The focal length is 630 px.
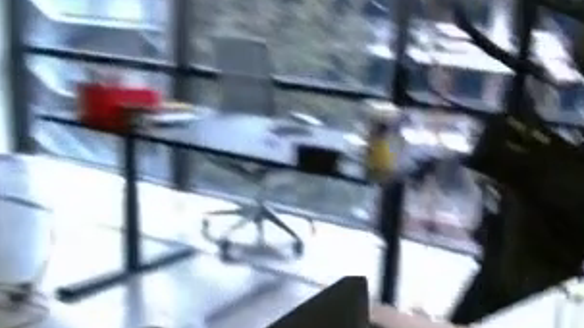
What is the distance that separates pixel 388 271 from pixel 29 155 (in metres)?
3.51

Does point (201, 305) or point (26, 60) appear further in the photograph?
point (26, 60)

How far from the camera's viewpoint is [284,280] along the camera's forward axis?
309.8cm

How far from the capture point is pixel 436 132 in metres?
3.45

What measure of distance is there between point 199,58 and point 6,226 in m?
1.45

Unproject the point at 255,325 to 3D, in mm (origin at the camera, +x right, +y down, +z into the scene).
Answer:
(-143, 672, 2657)

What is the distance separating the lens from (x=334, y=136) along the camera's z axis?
248.2 centimetres

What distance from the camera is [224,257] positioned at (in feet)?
11.09

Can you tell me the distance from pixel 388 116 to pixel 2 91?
3640 mm

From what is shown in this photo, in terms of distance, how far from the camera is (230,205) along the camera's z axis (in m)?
3.89

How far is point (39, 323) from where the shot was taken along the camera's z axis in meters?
2.63

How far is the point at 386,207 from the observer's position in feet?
7.88

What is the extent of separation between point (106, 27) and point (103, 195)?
3.703ft

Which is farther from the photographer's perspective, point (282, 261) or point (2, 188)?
point (2, 188)

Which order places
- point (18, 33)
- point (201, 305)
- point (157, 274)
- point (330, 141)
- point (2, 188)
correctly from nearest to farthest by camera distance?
point (330, 141) → point (201, 305) → point (157, 274) → point (2, 188) → point (18, 33)

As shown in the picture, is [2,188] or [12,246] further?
[2,188]

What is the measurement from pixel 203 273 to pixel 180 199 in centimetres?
99.3

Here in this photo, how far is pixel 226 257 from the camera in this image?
3.38 meters

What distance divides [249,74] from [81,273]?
4.553ft

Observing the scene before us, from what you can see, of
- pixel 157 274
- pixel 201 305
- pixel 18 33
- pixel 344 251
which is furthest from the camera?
pixel 18 33

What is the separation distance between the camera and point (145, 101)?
9.116 feet

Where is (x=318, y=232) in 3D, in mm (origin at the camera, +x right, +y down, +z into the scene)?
(170, 407, 3733)

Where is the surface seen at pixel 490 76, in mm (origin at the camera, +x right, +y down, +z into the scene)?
(1062, -475, 3243)
